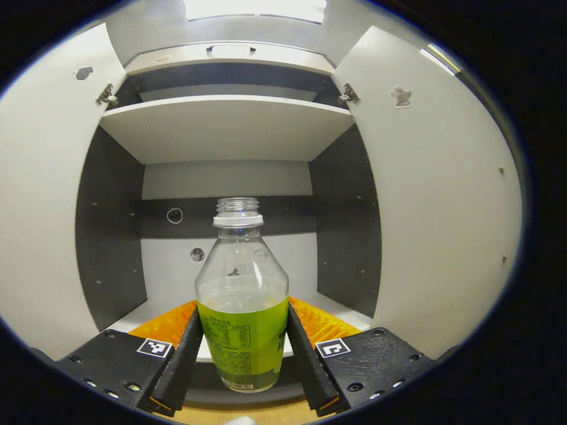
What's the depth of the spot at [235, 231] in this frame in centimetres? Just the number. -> 10.3
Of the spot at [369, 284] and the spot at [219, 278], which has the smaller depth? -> spot at [219, 278]
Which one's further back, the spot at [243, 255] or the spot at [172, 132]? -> spot at [172, 132]
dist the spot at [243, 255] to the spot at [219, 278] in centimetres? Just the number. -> 2.1
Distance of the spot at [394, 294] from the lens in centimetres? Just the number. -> 22.5
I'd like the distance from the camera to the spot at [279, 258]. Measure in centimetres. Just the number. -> 48.6
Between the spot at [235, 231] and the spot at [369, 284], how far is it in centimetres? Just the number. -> 29.7
